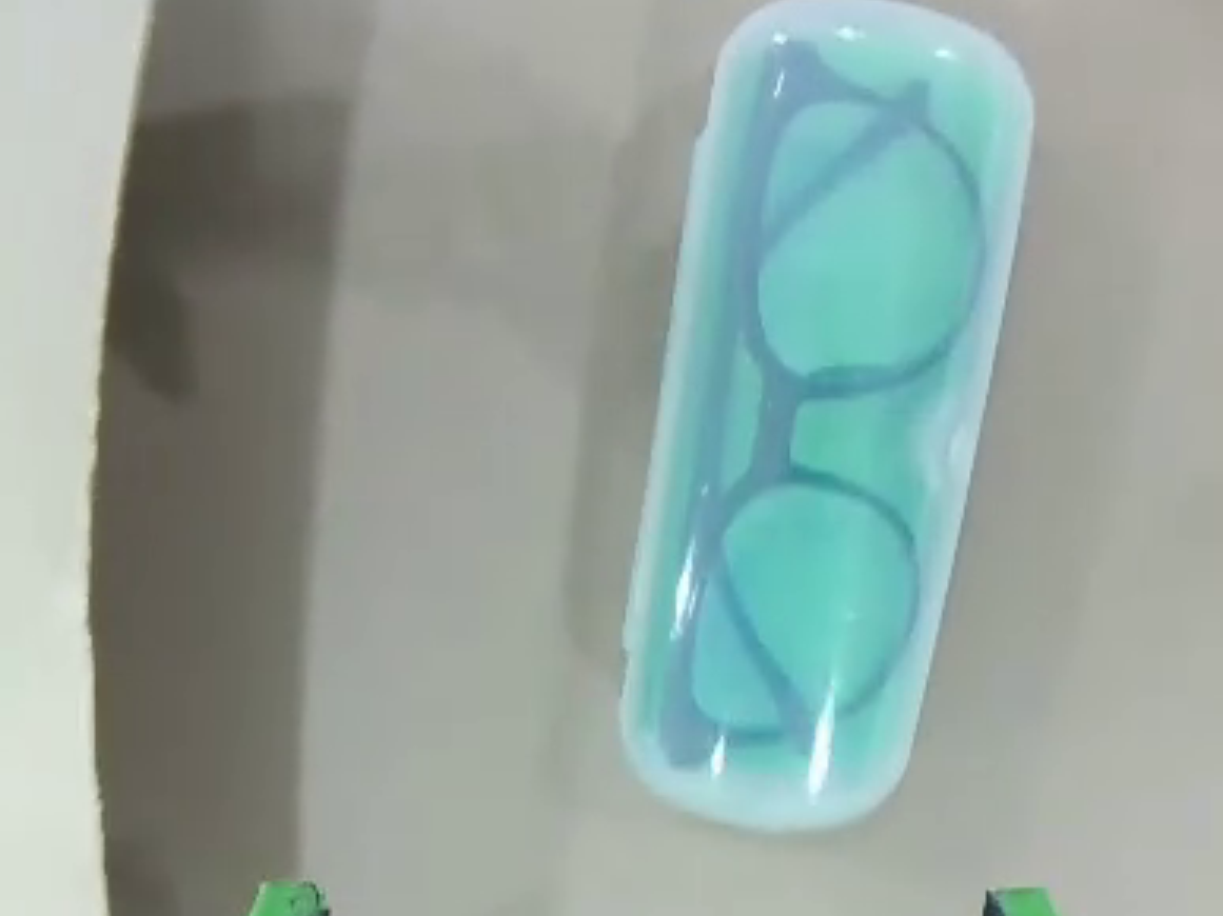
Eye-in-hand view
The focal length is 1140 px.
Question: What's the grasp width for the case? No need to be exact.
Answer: about 6 cm

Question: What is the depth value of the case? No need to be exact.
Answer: about 21 cm

